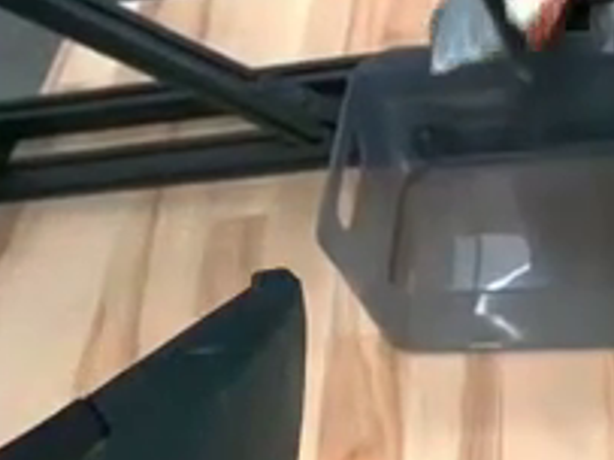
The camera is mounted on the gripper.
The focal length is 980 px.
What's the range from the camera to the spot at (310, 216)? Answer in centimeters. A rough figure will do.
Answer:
Approx. 55 cm.
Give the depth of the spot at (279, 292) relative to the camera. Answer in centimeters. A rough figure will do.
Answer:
Approx. 10 cm.
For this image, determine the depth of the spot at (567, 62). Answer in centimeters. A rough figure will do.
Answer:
Approx. 48 cm.
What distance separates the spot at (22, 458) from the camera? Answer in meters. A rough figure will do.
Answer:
Approx. 0.07 m.
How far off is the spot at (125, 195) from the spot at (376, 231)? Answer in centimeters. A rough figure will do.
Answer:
Approx. 19 cm.
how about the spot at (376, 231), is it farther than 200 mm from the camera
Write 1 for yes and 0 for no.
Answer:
1
